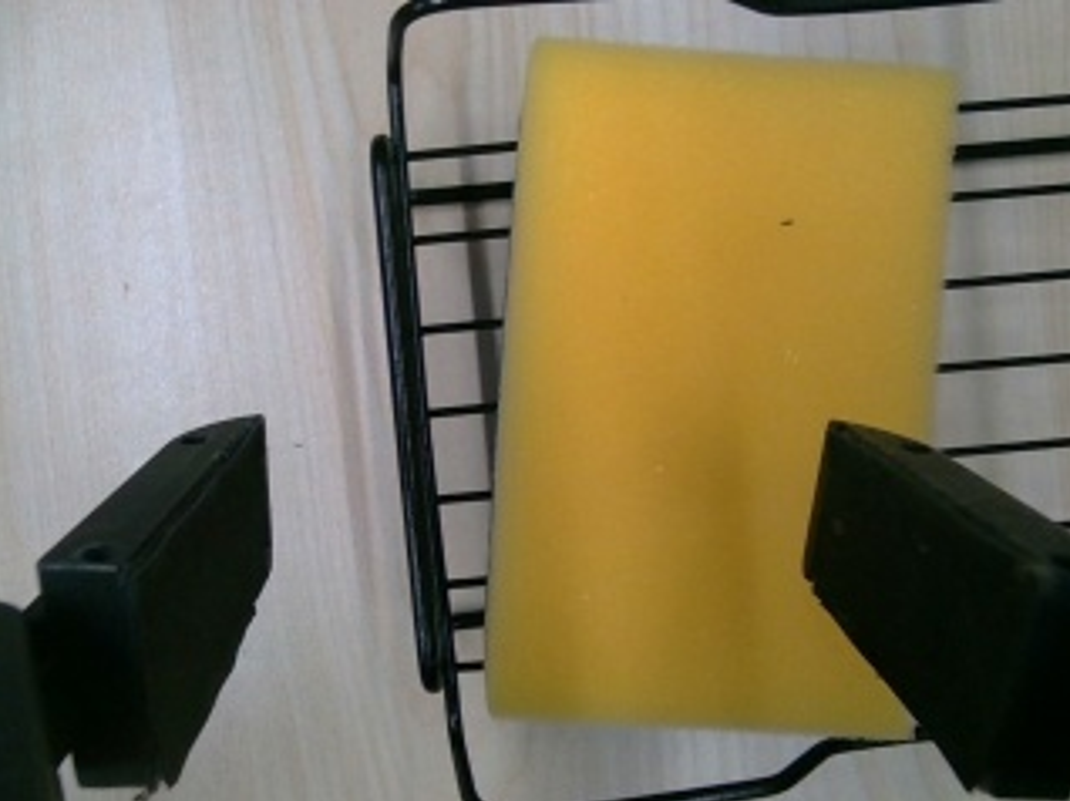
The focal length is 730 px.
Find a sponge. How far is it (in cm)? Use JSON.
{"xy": [715, 388], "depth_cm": 11.6}
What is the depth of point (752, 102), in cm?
11.6
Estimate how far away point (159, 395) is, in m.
0.184
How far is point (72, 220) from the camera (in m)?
0.182
